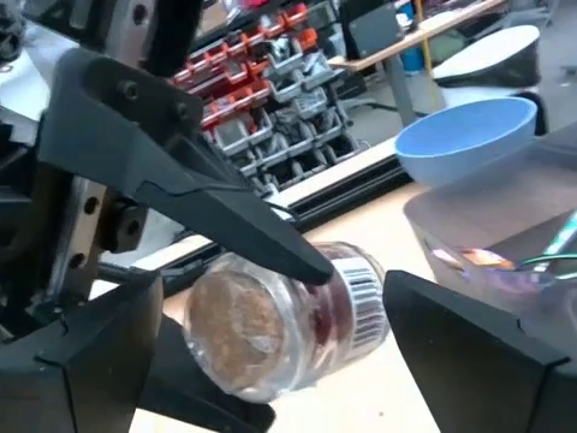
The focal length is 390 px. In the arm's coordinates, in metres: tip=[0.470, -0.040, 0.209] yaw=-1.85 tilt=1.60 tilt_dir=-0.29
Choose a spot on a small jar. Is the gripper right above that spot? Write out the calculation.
Small jar: at (283, 315)
Going straight down, the gripper lands at: (271, 283)
Error right in the image ≈ 0.001 m
Error up in the image ≈ -0.019 m
Image right, in the arm's axes = (cos(yaw), sin(yaw)) = (cos(-1.85), sin(-1.85)) = (-0.276, -0.961)
Image up, in the arm's axes = (-sin(yaw), cos(yaw)) = (0.961, -0.276)
Move = error right * image right + error up * image up = 0.001 * (-0.276, -0.961) + (-0.019) * (0.961, -0.276) = (-0.019, 0.004) m
Goal = tip + move = (0.470, -0.040) + (-0.019, 0.004) = (0.451, -0.036) m
Distance to move = sqrt((-0.019)^2 + 0.004^2) = 0.019 m
Lined up (within 0.02 m)? 0.019 < 0.02, so yes
